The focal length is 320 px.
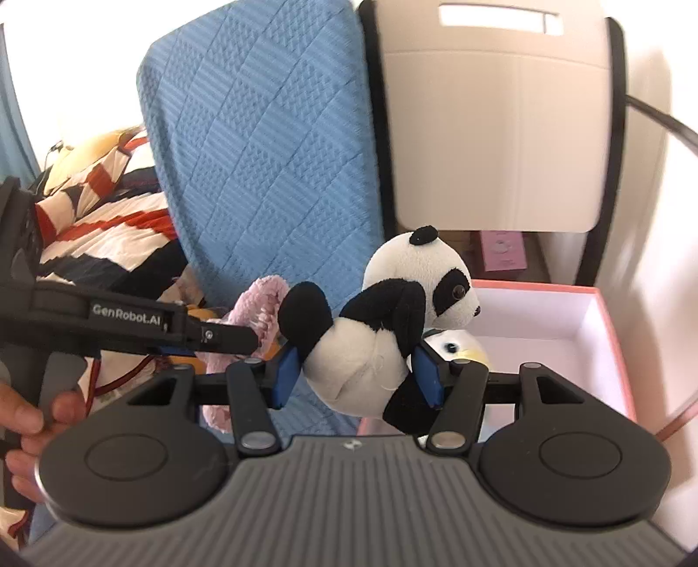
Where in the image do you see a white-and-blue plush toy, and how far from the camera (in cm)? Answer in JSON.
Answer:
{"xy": [458, 349], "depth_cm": 33.4}

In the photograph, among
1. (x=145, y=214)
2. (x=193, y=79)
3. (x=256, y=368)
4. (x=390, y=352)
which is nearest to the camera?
(x=256, y=368)

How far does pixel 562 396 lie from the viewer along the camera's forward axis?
0.234ft

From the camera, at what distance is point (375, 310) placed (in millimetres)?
121

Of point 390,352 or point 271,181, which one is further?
point 271,181

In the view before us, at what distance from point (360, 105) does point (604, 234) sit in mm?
359

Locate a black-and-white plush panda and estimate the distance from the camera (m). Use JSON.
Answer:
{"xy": [375, 349], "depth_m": 0.119}

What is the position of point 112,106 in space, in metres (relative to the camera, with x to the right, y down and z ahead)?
(-1.089, -0.775, 0.986)

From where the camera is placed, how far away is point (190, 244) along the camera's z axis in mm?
496

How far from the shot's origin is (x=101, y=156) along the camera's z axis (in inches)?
36.03

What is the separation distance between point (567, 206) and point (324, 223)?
1.031 ft

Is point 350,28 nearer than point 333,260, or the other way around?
point 350,28

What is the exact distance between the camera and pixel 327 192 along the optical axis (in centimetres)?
36.1

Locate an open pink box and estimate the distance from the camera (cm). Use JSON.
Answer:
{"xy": [611, 332], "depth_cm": 30.6}

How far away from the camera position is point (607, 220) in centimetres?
33.4

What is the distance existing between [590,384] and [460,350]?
0.22 m

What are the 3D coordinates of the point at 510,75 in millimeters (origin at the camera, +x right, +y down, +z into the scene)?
(170, -225, 277)

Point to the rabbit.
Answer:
(258, 314)

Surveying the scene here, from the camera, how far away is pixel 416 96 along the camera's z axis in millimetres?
317

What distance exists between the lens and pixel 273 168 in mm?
368
